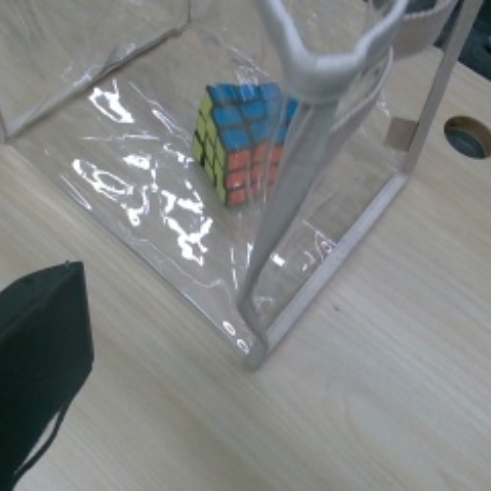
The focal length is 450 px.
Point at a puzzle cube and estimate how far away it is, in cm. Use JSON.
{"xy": [244, 121], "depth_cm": 28.4}
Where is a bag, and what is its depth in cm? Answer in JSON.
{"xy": [205, 136], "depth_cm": 30.7}
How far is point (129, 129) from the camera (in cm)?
34.1
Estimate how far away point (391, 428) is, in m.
0.27
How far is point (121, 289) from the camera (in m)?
0.28
